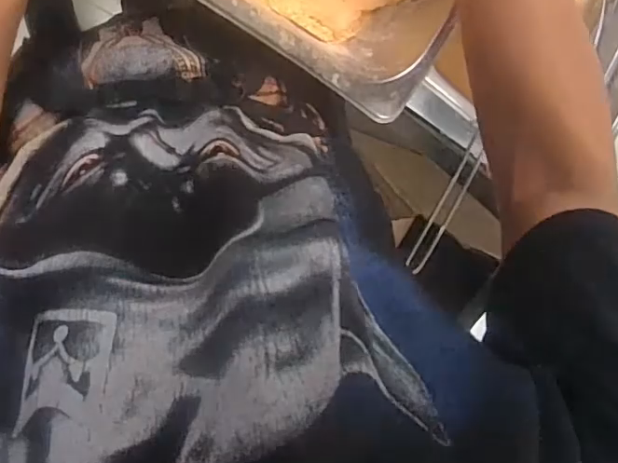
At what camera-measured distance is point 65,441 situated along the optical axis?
11.9cm

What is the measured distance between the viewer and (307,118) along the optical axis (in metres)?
0.392

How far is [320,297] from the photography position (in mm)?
143

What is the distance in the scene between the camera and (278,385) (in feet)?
0.379

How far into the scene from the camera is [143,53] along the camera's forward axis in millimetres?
344

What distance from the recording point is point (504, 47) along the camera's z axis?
32.3cm

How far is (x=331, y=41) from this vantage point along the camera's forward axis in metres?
0.430

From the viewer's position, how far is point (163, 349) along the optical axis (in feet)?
0.464

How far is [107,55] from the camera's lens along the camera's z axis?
34.5 cm

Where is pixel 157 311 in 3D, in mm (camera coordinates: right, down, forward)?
(-41, 23, 155)
